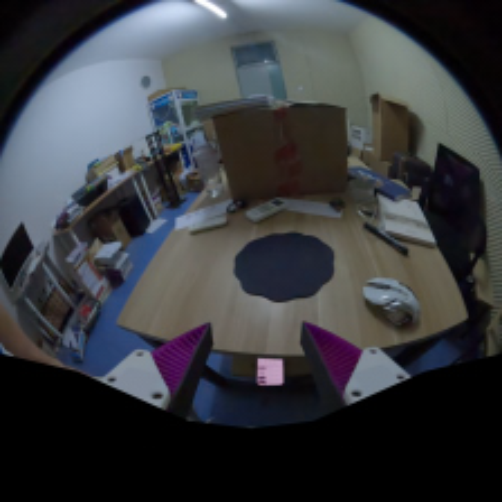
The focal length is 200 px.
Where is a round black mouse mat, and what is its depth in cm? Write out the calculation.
Location: (283, 265)
Edge pixels: (234, 266), (332, 266)
Apparent size = 332 - 234 = 98 px
Real size ≈ 21.3 cm
Distance from the camera = focal length * real size / apparent size = 200 * 21.3 / 98 = 43.5 cm
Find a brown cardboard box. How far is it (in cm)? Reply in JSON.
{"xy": [279, 153], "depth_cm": 55.1}
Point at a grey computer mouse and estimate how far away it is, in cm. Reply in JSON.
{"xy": [391, 296], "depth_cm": 25.6}
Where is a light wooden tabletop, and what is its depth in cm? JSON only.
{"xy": [191, 281], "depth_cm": 42.1}
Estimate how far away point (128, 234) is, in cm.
213.4
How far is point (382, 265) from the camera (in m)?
0.354
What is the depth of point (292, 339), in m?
0.283
